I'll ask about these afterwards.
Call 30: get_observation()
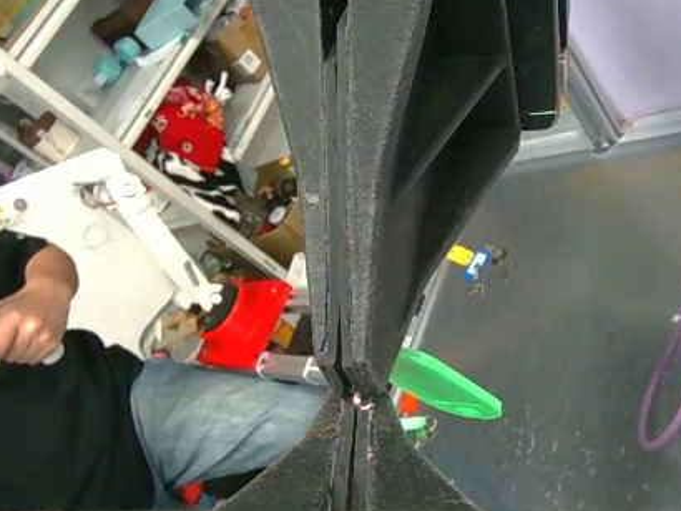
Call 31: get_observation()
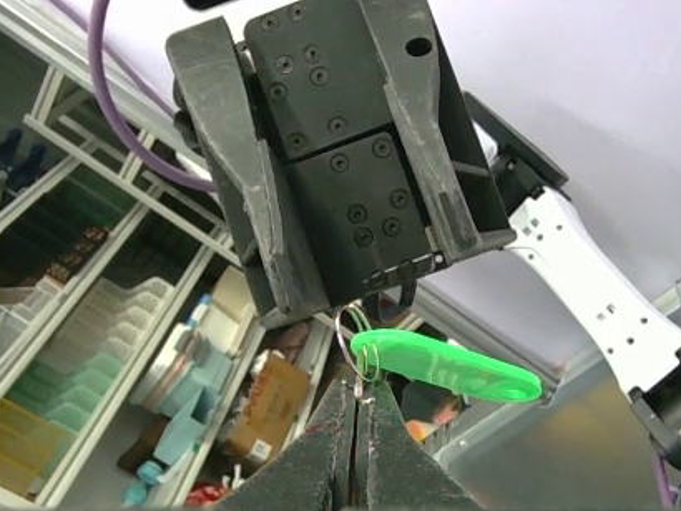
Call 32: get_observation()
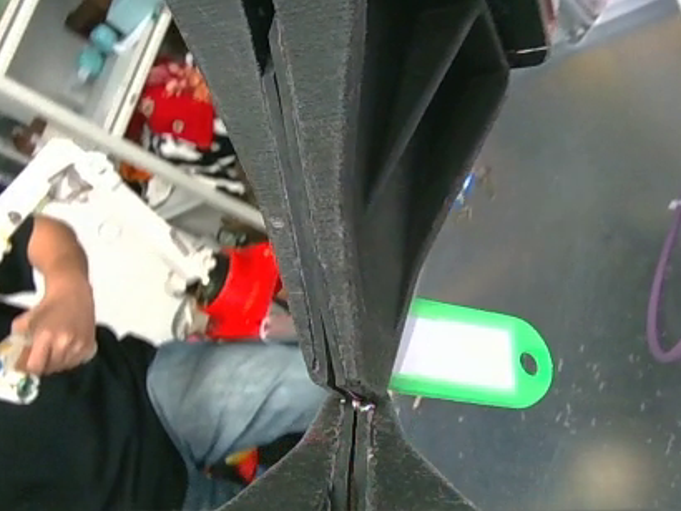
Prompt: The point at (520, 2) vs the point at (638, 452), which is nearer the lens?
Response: the point at (520, 2)

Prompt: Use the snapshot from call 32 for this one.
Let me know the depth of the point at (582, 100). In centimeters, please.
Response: 70.5 centimetres

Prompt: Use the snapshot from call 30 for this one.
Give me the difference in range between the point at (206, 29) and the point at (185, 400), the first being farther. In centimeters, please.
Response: 105.3 centimetres

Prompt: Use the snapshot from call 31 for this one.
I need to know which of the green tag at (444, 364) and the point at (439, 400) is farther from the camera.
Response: the point at (439, 400)

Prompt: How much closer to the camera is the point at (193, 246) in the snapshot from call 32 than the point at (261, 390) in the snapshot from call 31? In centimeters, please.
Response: 142.8 centimetres

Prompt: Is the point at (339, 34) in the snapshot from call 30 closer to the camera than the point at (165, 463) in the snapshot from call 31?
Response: yep

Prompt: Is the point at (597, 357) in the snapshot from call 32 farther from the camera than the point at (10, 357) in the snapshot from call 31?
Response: nope

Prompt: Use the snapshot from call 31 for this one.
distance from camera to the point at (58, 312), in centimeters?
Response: 221.2 centimetres

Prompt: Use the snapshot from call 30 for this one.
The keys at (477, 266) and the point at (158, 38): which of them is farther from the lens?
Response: the point at (158, 38)

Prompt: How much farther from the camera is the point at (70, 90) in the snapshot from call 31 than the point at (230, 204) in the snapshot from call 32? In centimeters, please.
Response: 63.9 centimetres

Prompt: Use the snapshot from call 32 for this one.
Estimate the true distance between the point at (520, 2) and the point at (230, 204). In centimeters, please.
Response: 196.5 centimetres

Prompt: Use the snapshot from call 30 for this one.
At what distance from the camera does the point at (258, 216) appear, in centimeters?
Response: 218.6 centimetres

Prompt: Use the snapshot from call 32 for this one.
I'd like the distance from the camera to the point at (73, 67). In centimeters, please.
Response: 222.9 centimetres

